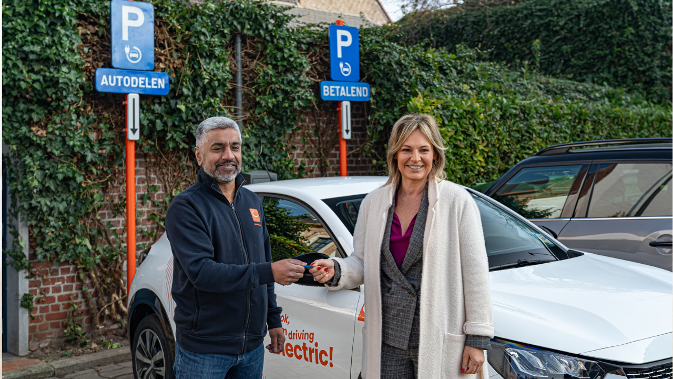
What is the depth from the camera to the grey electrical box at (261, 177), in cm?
566.4
